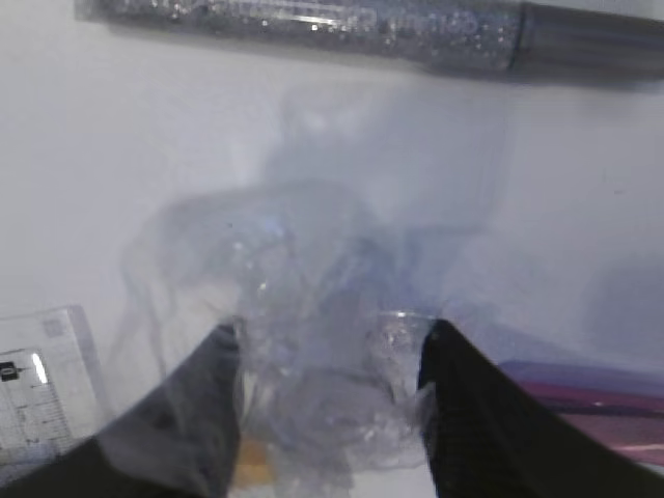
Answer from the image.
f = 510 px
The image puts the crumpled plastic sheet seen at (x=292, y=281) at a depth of 0.131 meters.
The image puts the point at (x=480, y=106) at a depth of 0.121 meters.
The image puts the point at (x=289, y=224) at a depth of 0.131 meters.
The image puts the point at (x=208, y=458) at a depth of 0.089 meters.
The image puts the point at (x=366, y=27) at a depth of 0.110 meters.
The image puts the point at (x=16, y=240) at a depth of 0.140 meters.
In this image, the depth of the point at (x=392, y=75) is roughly 0.121 meters.
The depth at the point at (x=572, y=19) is 0.106 meters.
